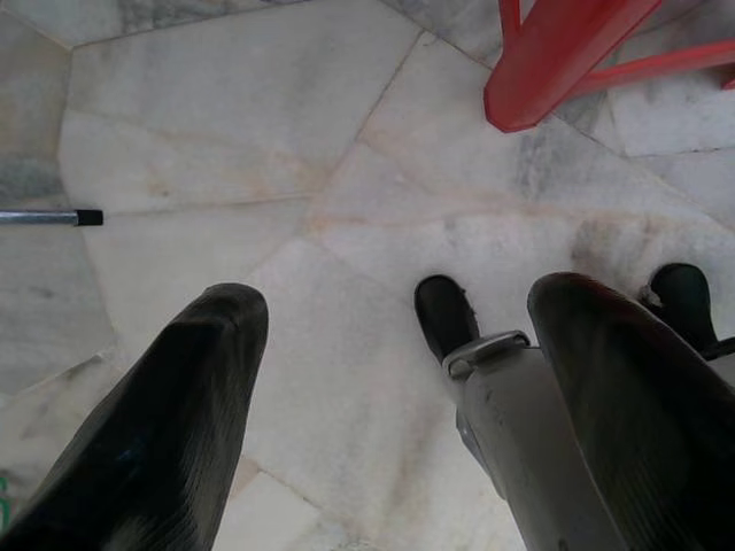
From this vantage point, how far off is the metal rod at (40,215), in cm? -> 64.2 cm
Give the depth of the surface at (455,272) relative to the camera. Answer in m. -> 0.638 m
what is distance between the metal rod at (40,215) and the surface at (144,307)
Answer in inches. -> 7.3 in
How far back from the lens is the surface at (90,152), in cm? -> 65.4 cm
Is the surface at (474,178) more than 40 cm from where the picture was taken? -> yes
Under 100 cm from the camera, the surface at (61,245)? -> yes
